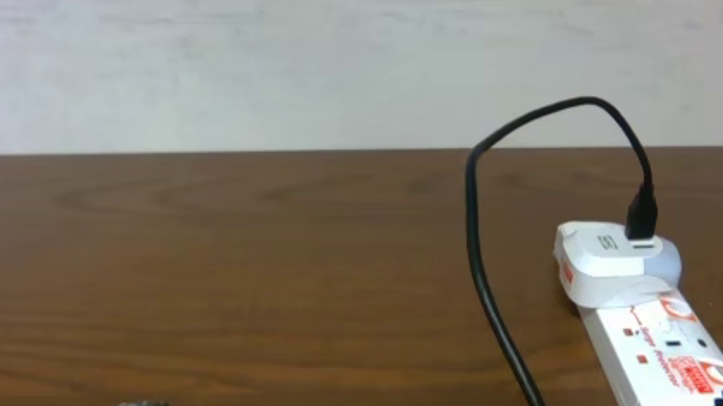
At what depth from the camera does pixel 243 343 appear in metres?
0.36

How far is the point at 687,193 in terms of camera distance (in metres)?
0.50

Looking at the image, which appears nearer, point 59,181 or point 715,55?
point 715,55

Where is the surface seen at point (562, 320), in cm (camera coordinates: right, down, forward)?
(13.4, 7.9, 35.7)

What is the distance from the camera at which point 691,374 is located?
0.27 m

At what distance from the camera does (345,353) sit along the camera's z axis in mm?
345

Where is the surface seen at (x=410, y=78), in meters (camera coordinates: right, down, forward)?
(0.052, -0.129, 0.584)

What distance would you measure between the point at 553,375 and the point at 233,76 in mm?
442

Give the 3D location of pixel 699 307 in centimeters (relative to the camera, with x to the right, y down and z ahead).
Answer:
(23.2, 7.1, 35.6)

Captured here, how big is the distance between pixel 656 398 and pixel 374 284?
0.20 meters

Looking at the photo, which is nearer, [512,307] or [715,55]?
[512,307]

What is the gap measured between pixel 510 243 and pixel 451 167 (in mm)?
152

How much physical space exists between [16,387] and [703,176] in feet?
1.93

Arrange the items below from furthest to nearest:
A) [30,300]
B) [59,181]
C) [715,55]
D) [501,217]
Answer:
1. [59,181]
2. [715,55]
3. [501,217]
4. [30,300]

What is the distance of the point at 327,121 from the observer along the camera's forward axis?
61.3cm

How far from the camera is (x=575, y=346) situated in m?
0.34

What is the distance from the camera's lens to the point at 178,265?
17.58 inches

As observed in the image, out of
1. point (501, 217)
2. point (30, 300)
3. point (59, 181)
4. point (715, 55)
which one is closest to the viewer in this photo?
point (30, 300)

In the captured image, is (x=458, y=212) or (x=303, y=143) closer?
(x=458, y=212)

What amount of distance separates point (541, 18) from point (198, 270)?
395mm

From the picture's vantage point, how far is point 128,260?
0.46m

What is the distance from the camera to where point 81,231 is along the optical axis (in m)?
0.50

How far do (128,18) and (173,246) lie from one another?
0.838ft
